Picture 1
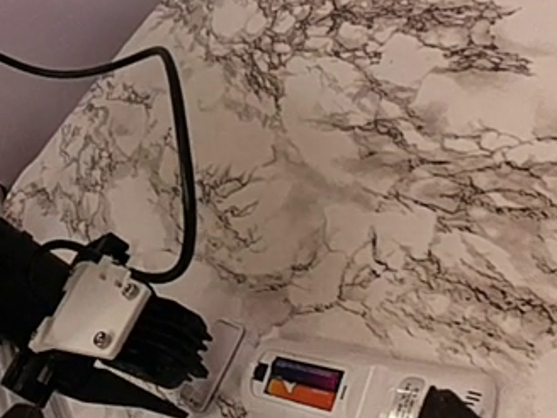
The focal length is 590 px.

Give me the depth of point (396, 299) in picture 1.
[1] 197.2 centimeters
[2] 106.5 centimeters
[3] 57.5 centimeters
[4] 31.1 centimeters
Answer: [4] 31.1 centimeters
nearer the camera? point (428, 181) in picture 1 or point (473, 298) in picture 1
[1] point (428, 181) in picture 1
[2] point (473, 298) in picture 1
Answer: [2] point (473, 298) in picture 1
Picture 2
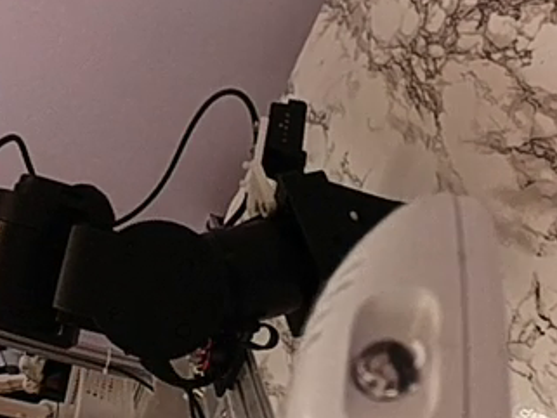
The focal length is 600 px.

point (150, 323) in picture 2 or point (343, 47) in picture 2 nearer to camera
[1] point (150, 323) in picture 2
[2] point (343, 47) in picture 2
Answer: [1] point (150, 323) in picture 2
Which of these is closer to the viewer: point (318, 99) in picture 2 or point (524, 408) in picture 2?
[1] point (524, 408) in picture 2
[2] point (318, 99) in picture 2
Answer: [1] point (524, 408) in picture 2
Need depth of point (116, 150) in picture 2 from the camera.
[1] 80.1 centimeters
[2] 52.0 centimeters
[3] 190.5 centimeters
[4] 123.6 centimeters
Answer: [1] 80.1 centimeters
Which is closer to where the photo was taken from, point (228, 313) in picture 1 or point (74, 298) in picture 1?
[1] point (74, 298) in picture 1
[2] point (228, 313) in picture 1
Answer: [1] point (74, 298) in picture 1
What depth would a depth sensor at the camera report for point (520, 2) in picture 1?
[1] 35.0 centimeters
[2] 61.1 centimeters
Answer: [1] 35.0 centimeters
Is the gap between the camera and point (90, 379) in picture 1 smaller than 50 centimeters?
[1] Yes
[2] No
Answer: [1] Yes
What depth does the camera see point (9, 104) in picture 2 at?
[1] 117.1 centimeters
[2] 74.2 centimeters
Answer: [2] 74.2 centimeters
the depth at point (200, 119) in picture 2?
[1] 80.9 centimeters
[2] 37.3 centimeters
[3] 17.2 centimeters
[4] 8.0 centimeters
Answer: [1] 80.9 centimeters
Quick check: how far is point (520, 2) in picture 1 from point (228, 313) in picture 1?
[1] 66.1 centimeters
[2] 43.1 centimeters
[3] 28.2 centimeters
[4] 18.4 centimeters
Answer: [3] 28.2 centimeters
